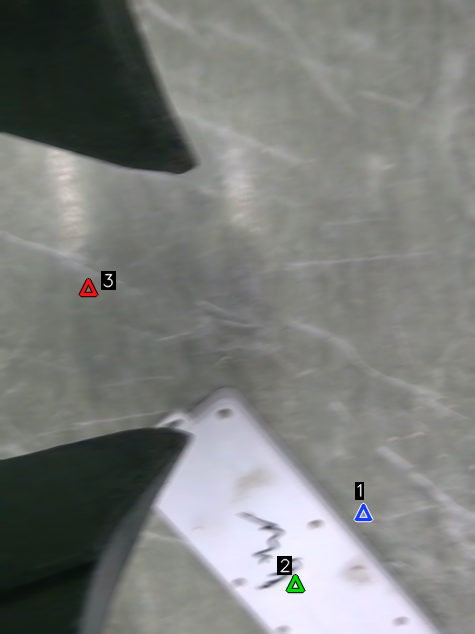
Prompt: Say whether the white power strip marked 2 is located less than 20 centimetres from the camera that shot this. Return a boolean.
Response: False

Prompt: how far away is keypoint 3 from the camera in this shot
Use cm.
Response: 26.3

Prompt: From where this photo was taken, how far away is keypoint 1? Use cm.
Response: 28.2

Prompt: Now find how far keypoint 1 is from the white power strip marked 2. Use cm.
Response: 6.3

